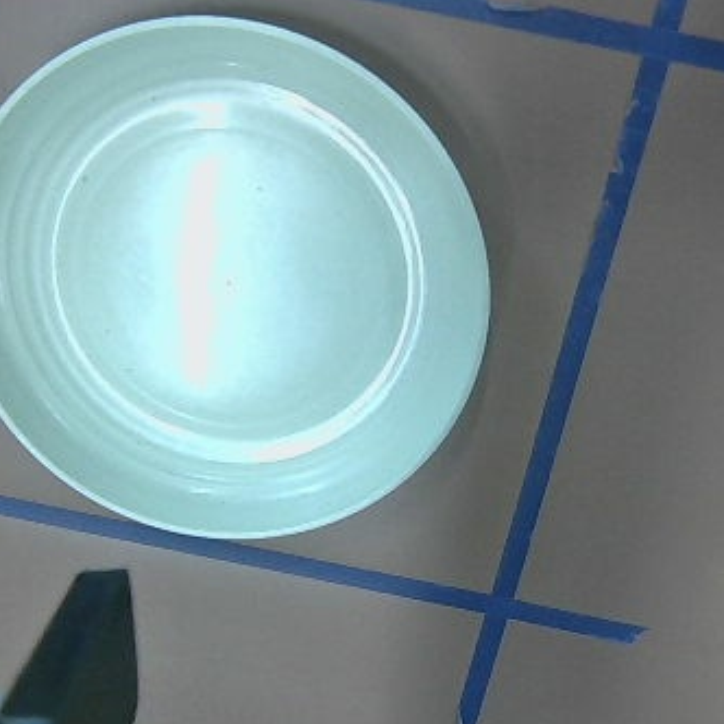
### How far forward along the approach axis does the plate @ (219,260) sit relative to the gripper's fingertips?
236 millimeters

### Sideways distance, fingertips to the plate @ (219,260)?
left 72 millimeters

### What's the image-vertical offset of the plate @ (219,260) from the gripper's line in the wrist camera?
up 22 millimeters

